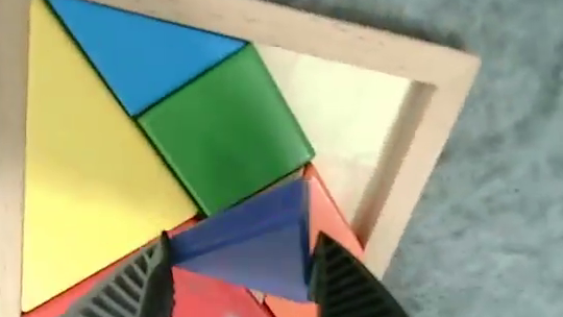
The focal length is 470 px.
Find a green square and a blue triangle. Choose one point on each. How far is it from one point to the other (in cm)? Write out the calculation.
Green square: pixel (227, 133), depth ≈ 12.5 cm
Blue triangle: pixel (144, 56), depth ≈ 11.7 cm
Gap across the image ≈ 2.7 cm
Depth gap = 12.5 − 11.7 = 0.8 cm
Total distance = √(gap across the image² + depth gap²) = √(2.7² + 0.8²) = 2.8 cm
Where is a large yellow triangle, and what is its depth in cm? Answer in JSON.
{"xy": [102, 194], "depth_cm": 13.6}
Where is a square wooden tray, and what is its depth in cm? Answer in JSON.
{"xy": [441, 72], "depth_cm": 11.6}
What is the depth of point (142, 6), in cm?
11.1
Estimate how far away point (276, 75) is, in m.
0.12
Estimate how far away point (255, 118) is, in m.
0.12
